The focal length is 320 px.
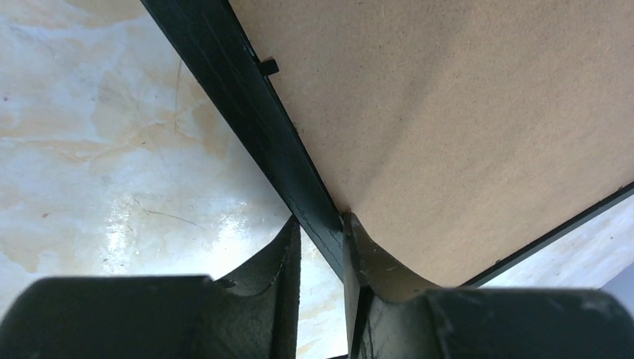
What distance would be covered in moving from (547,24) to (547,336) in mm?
138

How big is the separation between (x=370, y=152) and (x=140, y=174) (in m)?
0.086

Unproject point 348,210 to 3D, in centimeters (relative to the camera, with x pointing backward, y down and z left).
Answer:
(-15.6, 1.5, -1.3)

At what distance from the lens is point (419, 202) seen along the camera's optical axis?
0.552ft

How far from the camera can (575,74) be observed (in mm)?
151

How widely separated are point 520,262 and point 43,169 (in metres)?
0.374

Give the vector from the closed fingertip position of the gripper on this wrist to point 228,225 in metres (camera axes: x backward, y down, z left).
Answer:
(0.012, 0.000, 0.040)

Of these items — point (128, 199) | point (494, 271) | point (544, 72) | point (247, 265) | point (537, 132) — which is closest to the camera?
point (247, 265)

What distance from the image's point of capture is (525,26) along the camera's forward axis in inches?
4.78

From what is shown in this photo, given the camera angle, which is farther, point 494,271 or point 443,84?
point 494,271

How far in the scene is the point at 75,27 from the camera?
0.077 meters

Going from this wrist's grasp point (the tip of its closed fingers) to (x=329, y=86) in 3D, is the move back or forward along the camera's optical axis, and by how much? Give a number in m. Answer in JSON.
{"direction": "back", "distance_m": 0.038}

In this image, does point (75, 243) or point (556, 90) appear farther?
point (556, 90)

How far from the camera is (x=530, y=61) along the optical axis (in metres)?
0.134

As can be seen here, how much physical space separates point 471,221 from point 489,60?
111 mm

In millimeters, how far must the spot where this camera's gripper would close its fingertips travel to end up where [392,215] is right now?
41

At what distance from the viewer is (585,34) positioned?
0.136 meters

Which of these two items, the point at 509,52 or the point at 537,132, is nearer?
the point at 509,52

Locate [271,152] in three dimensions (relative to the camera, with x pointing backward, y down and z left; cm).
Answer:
(-11.8, -1.0, 1.9)

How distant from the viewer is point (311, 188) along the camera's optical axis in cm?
13.5

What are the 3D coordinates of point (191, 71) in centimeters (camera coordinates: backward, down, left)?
(-9.3, -3.1, 3.8)

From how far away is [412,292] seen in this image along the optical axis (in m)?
0.068

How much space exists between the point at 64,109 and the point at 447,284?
0.275 metres

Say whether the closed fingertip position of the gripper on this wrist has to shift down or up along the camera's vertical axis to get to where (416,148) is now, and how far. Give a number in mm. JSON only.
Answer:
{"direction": "up", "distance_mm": 33}

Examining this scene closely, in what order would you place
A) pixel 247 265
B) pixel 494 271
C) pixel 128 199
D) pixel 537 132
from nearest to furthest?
pixel 247 265 → pixel 128 199 → pixel 537 132 → pixel 494 271

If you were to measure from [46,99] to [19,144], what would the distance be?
0.054 ft

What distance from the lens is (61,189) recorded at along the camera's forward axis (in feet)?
0.327
